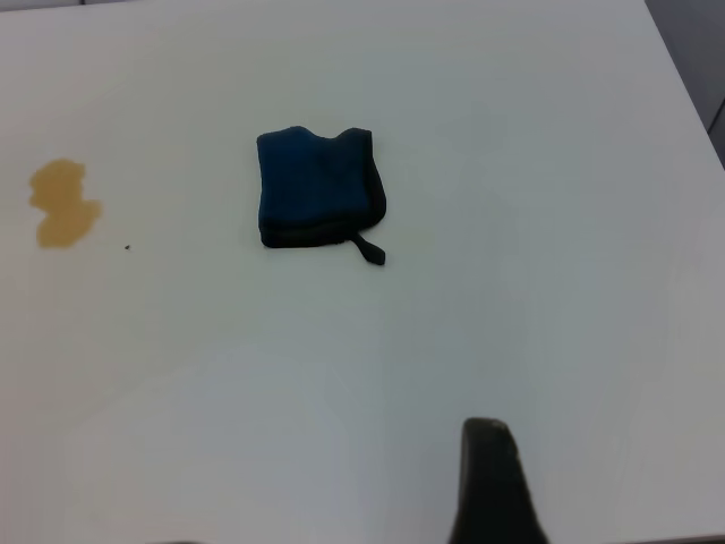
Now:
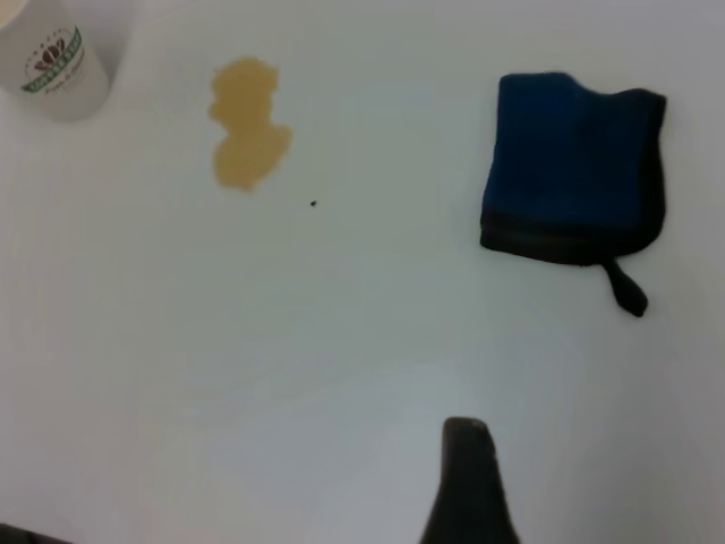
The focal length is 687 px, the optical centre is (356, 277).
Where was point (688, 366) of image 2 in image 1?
[422, 289]
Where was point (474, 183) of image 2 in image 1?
[251, 209]
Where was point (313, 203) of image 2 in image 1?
[126, 247]
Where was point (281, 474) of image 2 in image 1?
[130, 443]
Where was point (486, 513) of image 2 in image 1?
on the gripper
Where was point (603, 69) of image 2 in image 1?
[327, 126]
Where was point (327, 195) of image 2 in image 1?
[137, 239]
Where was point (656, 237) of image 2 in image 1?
[383, 216]
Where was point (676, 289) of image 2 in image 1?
[404, 245]
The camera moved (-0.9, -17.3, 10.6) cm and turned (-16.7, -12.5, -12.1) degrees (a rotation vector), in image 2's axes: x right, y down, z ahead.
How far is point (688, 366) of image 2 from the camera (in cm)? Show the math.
Match in image 1: (422, 289)
Lens distortion: small
Without the rotation = (422, 289) rotated by (16.7, 12.5, 12.1) degrees = (602, 112)
Disparity in y = 112 - 366 = -254 px
Pixels from centre = 112 - 277 = -165 px
Depth = (focal length * move down - pixels from centre * move ahead) / disparity = (687 * (-17.3) - (-165) * 10.6) / (-254) = (-11885.1 - (-1749)) / (-254) = -10136.1 / (-254) = 39.9 cm
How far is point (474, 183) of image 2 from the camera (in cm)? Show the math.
Match in image 1: (251, 209)
Lens distortion: small
Without the rotation = (251, 209) rotated by (16.7, 12.5, 12.1) degrees = (440, -10)
Disparity in y = -10 - 183 = -193 px
Pixels from centre = -10 - 277 = -287 px
Depth = (focal length * move down - pixels from centre * move ahead) / disparity = (687 * (-17.3) - (-287) * 10.6) / (-193) = (-11885.1 - (-3042.2)) / (-193) = -8842.9 / (-193) = 45.8 cm
